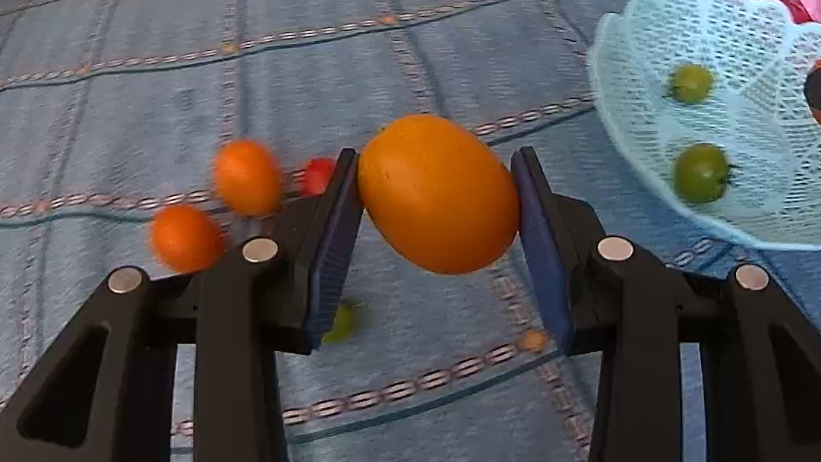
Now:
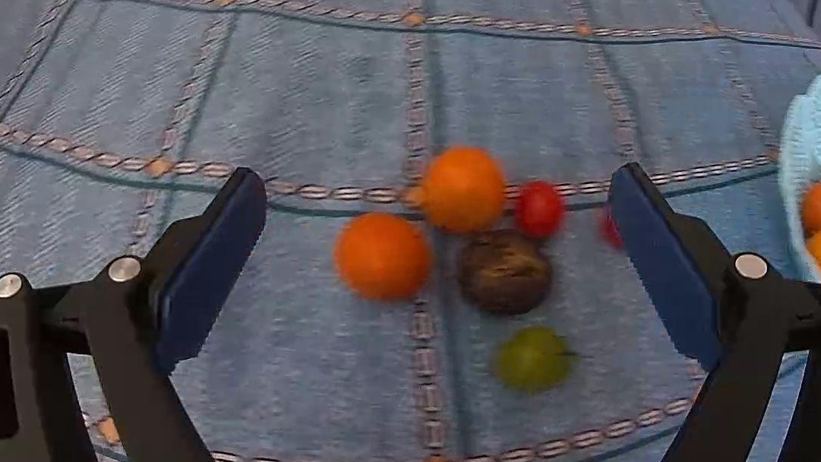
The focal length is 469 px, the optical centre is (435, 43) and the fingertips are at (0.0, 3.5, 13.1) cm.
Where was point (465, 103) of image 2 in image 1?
[270, 108]
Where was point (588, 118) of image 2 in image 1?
[386, 96]
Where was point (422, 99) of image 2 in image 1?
[232, 113]
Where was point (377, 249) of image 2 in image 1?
[179, 238]
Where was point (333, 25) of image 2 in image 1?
[164, 69]
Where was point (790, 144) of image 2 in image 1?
[608, 71]
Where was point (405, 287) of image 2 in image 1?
[204, 265]
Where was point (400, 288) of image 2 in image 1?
[201, 266]
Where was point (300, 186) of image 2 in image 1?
[138, 201]
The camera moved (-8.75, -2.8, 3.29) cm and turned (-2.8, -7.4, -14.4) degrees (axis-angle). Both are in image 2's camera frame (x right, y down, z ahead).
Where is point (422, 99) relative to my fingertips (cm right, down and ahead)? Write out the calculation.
In image 1: (232, 113)
Lens distortion: too large to triangulate
Depth ≈ 24.8 cm
Right of the camera = (x - centre x) * depth / focal length = (422 - 435) * 24.8 / 469 = -0.7 cm
Down from the camera = (y - centre y) * depth / focal length = (99 - 43) * 24.8 / 469 = 3.0 cm
From the fingertips = (right, down, depth) - fingertips = (-0.7, 3.0, 24.8) - (0.0, 3.5, 13.1) = (-0.7, -0.5, 11.7) cm
Is that point where the fingertips would close? no
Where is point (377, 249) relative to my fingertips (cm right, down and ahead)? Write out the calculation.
In image 1: (179, 238)
Lens distortion: too large to triangulate
Depth ≈ 15.4 cm
Right of the camera ≈ -2.1 cm
Down from the camera ≈ 7.3 cm
From the fingertips = (right, down, depth) - fingertips = (-2.1, 7.3, 15.4) - (0.0, 3.5, 13.1) = (-2.1, 3.8, 2.3) cm
Is that point where the fingertips would close? no
